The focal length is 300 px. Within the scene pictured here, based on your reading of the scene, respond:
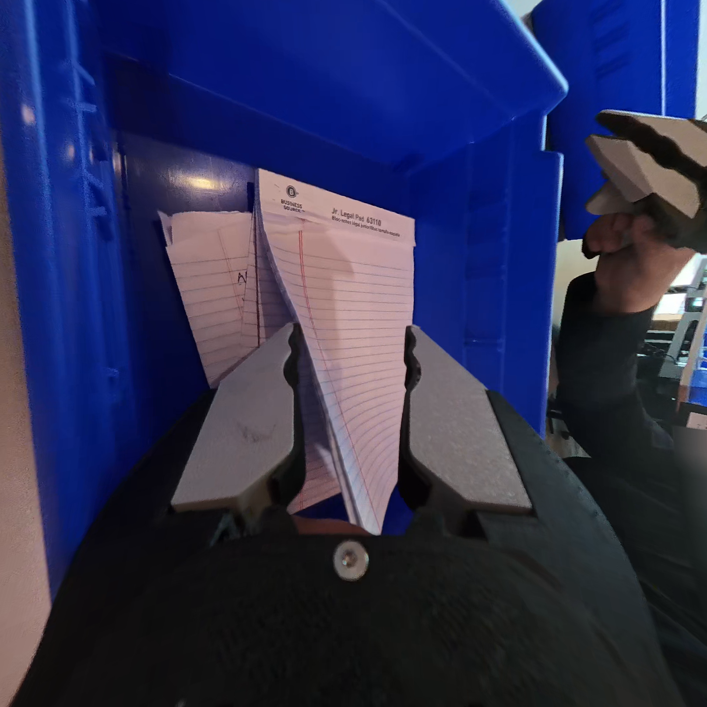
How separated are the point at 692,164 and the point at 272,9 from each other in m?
0.319

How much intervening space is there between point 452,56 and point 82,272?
0.175m

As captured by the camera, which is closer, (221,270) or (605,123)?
(221,270)

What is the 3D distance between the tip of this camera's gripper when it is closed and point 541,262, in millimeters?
123

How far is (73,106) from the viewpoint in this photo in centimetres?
7.0

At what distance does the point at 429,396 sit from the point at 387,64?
0.518ft

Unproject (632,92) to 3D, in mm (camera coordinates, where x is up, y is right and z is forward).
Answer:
(267, 286, 304)

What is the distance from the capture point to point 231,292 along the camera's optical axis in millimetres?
155

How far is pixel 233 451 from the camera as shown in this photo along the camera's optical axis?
7.3 cm

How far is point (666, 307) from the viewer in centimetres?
369.9

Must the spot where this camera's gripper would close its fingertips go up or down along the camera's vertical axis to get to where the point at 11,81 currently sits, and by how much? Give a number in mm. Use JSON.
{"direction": "up", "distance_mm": 38}

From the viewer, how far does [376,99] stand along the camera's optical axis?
159 mm

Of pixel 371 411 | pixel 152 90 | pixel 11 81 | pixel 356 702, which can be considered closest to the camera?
pixel 356 702

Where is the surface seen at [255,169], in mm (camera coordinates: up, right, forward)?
(96, -51, 154)

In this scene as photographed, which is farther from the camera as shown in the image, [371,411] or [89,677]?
[371,411]

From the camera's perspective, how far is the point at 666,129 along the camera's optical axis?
22.7 centimetres

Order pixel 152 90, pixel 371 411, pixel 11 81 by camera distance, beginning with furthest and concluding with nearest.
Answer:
pixel 371 411 > pixel 152 90 > pixel 11 81

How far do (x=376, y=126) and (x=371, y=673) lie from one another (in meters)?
0.226

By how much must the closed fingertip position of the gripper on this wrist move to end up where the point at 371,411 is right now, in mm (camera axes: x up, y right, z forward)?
(-58, 14, 69)

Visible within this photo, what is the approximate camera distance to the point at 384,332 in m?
0.223

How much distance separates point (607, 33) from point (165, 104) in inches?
16.75

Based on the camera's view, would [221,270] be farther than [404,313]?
No

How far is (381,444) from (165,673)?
201 millimetres

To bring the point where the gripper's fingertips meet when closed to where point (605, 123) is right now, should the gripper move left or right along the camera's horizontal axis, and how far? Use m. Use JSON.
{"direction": "right", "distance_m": 0.201}

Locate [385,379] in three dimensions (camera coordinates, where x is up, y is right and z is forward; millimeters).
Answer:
(-20, 25, 232)

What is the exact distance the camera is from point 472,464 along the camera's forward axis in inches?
2.76

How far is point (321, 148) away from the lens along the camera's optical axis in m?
0.179
